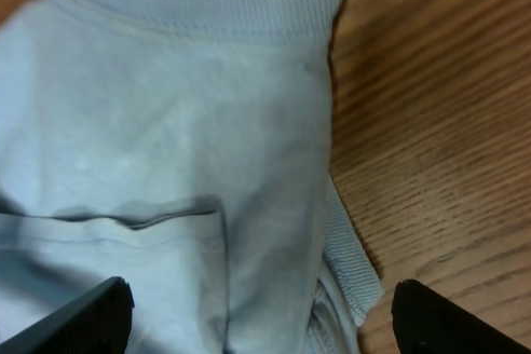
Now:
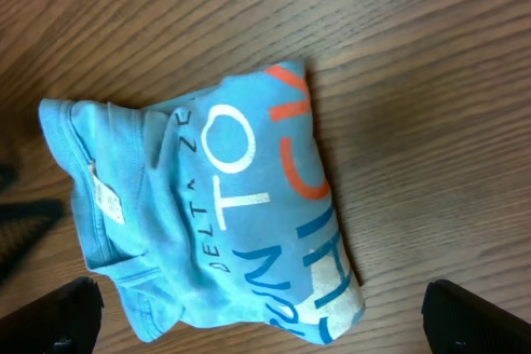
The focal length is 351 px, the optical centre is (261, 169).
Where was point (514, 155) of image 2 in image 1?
[432, 99]
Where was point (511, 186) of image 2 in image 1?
[438, 155]
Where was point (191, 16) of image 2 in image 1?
out of view
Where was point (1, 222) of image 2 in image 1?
moved
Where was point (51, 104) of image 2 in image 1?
out of view
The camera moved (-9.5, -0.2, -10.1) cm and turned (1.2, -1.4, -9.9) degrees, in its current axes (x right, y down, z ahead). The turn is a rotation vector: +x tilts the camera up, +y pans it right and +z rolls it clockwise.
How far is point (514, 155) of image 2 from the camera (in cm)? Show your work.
Match in image 1: (432, 99)
Lens distortion: small
Without the rotation = (432, 99) rotated by (-1.2, 1.4, 9.9) degrees = (451, 137)
Parallax in x = 451 − 514 = -63 px
Pixels from centre = 451 − 261 = 190 px
Depth = (focal length × move right − pixels from centre × move ahead) / parallax = (351 × (-9.5) − 190 × (-10.1)) / (-63) = (-3334.5 − (-1919)) / (-63) = -1415.5 / (-63) = 22.5 cm
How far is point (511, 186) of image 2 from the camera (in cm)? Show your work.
Match in image 1: (438, 155)
Lens distortion: small
Without the rotation = (438, 155) rotated by (-1.2, 1.4, 9.9) degrees = (448, 194)
Parallax in x = 448 − 511 = -63 px
Pixels from centre = 448 − 261 = 187 px
Depth = (focal length × move right − pixels from centre × move ahead) / parallax = (351 × (-9.5) − 187 × (-10.1)) / (-63) = (-3334.5 − (-1888.7)) / (-63) = -1445.8 / (-63) = 22.9 cm
